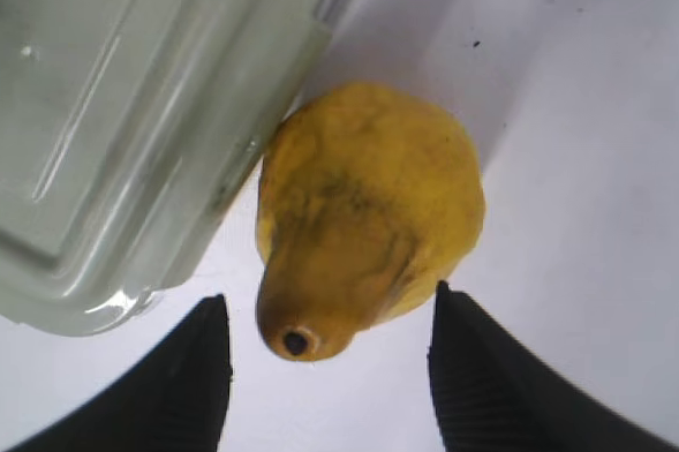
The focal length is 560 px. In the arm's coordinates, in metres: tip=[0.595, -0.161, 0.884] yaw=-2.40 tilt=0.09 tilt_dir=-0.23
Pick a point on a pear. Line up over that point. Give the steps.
Pear: pixel (368, 224)
Going straight down, the gripper lands at: (330, 321)
Error right in the image ≈ 0.009 m
Error up in the image ≈ 0.015 m
Image right, in the arm's axes = (cos(yaw), sin(yaw)) = (cos(-2.40), sin(-2.40)) = (-0.737, -0.675)
Image up, in the arm's axes = (-sin(yaw), cos(yaw)) = (0.675, -0.737)
Move = error right · image right + error up · image up = 0.009 · (-0.737, -0.675) + 0.015 · (0.675, -0.737) = (0.003, -0.017) m
Goal = tip + move = (0.595, -0.161) + (0.003, -0.017) = (0.598, -0.178) m
Distance to move = √(0.003² + (-0.017)²) = 0.017 m
Already lined up (within 0.02 m)? 0.017 < 0.02, so yes
